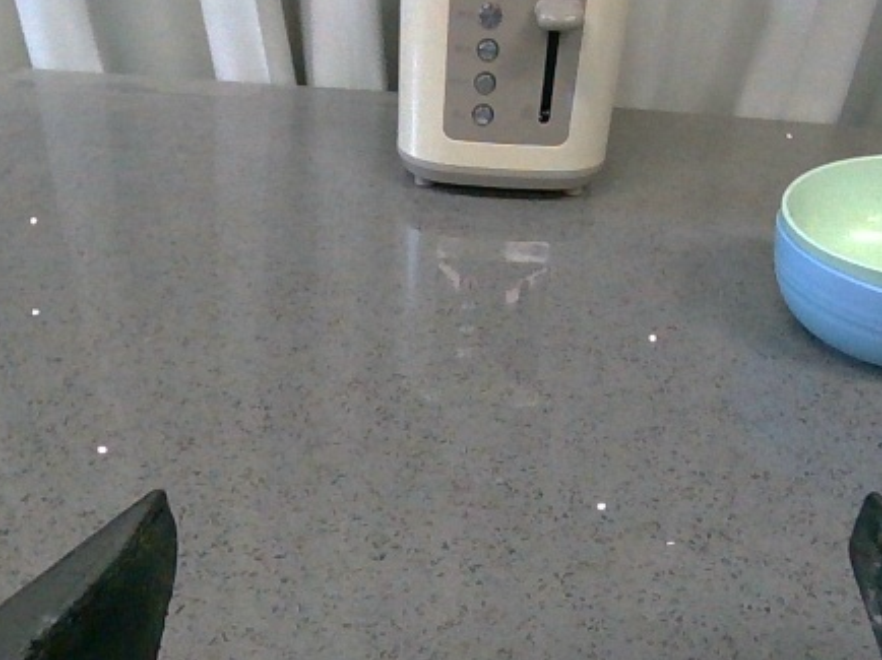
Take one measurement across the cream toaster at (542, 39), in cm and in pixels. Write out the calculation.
True span ~ 14.6 cm
Edge pixels: (401, 32), (622, 44)
Span in the image = sqrt((622 - 401)**2 + (44 - 32)**2) = 221 px
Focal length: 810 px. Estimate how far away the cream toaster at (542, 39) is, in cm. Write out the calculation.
Distance from the camera = focal length * true span / span in the image = 810 * 14.6 / 221 = 53.5 cm
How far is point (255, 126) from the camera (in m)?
0.731
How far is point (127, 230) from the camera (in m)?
0.535
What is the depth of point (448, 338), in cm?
43.0
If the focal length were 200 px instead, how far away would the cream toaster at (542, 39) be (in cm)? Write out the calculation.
Distance from the camera = focal length * true span / span in the image = 200 * 14.6 / 221 = 13.2 cm
